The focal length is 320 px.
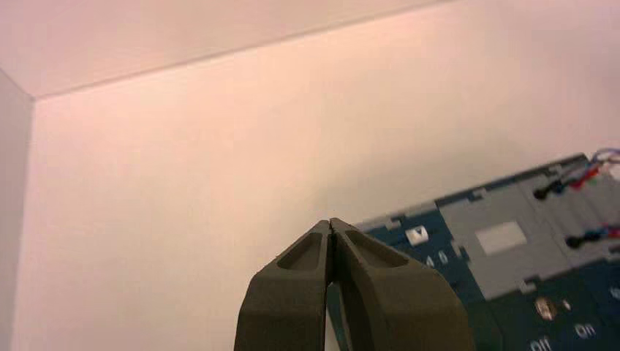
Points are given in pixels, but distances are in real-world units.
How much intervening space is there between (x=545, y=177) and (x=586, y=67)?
0.312 m

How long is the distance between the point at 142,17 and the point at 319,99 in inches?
11.48

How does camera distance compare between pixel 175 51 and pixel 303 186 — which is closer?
pixel 303 186

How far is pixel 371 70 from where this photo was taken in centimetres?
53.5

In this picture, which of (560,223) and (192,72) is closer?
(560,223)

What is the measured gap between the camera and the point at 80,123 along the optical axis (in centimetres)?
49.6

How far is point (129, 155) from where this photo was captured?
470 mm

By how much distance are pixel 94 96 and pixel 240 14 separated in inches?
10.94

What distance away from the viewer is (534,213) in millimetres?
342

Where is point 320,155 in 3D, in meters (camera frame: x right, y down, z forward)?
(0.017, -0.033, 0.468)

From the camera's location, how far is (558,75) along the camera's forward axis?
1.698ft

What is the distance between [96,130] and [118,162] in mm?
78

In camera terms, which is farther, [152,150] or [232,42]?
[232,42]

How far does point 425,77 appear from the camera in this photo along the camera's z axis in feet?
1.724

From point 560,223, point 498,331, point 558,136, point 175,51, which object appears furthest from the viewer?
point 175,51

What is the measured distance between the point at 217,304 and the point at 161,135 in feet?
0.878

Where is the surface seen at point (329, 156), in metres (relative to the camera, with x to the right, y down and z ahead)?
(0.029, -0.031, 0.465)

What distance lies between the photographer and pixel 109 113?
0.505 m

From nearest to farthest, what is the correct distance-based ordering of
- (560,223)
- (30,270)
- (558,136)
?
(560,223) → (30,270) → (558,136)

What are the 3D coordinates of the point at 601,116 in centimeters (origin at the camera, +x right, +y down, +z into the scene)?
(44.5, -9.4, 47.8)

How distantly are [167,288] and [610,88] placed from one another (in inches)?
28.61

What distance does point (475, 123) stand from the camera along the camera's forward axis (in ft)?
1.577

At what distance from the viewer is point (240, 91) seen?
52.1cm
